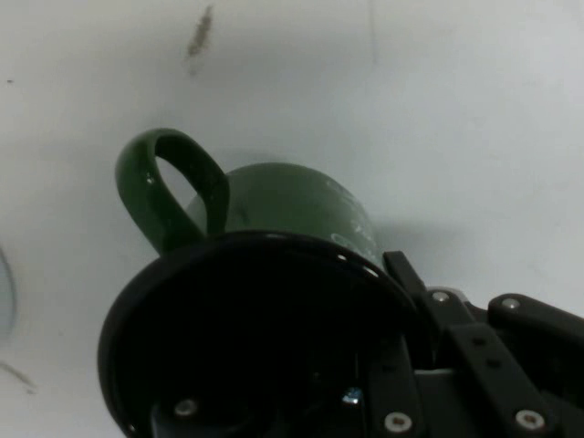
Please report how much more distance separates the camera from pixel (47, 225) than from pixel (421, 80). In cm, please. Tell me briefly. The gap is 3.8 centimetres.
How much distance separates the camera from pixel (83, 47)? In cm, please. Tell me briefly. Estimated at 23.8 centimetres.
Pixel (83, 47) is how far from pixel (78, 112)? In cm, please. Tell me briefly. About 2.8 centimetres, straight-line.
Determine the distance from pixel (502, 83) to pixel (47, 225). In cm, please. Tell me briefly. I'd say 21.6 centimetres.
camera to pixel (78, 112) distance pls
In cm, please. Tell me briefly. 24.7 centimetres from the camera.
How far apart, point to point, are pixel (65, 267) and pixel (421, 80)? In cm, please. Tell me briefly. Close to 19.0 centimetres.
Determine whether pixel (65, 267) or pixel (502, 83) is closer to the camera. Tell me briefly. Pixel (502, 83) is nearer the lens.
